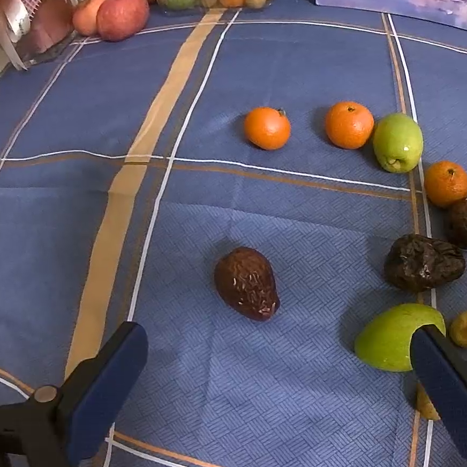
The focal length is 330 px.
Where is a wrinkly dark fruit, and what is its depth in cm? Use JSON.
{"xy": [245, 283], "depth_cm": 18.0}
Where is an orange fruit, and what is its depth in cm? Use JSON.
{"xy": [349, 123], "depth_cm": 22.9}
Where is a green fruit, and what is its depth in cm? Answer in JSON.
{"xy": [382, 344], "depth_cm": 16.0}
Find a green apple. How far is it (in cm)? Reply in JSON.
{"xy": [397, 141], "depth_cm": 21.5}
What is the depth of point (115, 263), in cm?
21.4
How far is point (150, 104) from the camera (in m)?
0.284
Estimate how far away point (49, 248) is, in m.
0.222
